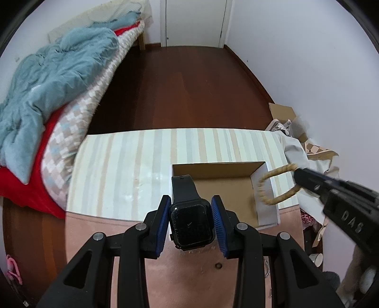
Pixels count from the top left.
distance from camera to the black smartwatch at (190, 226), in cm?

10.1 centimeters

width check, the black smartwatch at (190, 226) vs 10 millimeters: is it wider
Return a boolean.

true

